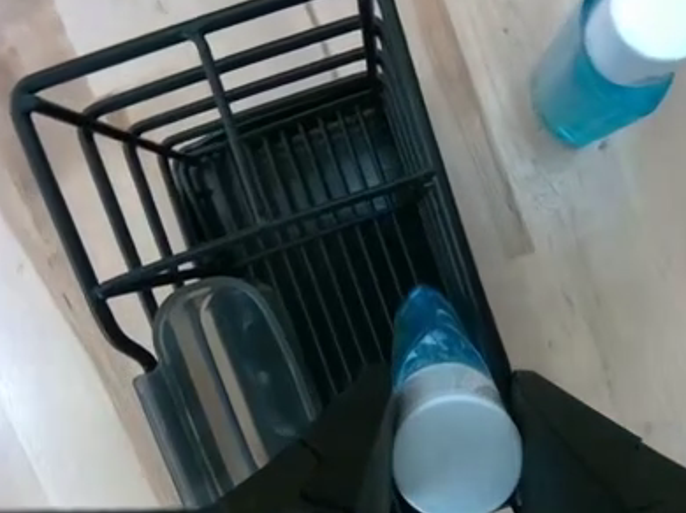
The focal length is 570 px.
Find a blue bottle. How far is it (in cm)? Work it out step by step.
Pixel: (451, 433)
Edges: (398, 404), (503, 404)
Span in pixels = 503 − 398 = 105 px
Physical span ≈ 1.6 cm
Distance = focal length × physical span ÷ span in pixels = 570 × 1.6 ÷ 105 = 8.7 cm
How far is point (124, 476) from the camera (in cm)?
23.6
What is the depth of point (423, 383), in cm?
9.3
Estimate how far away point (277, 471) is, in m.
0.07
